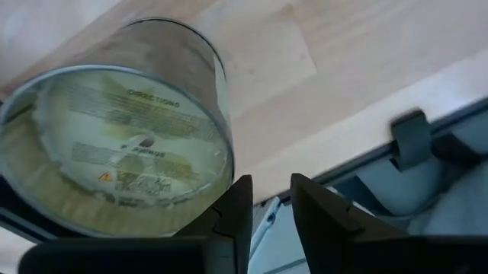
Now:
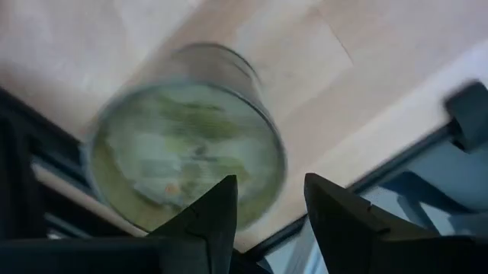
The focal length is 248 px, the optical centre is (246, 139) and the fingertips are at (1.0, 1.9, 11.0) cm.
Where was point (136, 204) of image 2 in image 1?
[60, 188]
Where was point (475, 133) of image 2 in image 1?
[409, 157]
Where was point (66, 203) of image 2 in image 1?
out of view
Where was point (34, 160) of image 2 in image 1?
out of view
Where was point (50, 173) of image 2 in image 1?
out of view
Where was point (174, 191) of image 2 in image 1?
[110, 180]
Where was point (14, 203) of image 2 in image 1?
out of view
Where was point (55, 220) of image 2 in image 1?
out of view
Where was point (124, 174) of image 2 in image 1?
[49, 154]
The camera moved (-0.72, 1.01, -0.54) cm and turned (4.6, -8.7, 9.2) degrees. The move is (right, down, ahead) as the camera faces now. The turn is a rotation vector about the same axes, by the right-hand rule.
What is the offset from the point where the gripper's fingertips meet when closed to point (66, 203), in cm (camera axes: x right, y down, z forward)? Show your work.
Match in image 1: out of view, so can't triangulate
Estimated depth ≈ 20.2 cm
Right of the camera ≈ -14.8 cm
Down from the camera ≈ 5.3 cm
Offset = (right, down, depth) - fingertips = (-14.8, 5.3, 20.2) - (1.0, 1.9, 11.0) = (-15.8, 3.4, 9.2) cm
Between the fingers? no
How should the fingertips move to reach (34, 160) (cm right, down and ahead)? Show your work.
Match in image 1: out of view, so can't triangulate
Estimated depth ≈ 17.8 cm
Right of the camera ≈ -15.4 cm
Down from the camera ≈ 1.6 cm
Offset = (right, down, depth) - fingertips = (-15.4, 1.6, 17.8) - (1.0, 1.9, 11.0) = (-16.4, -0.3, 6.8) cm
Between the fingers? no
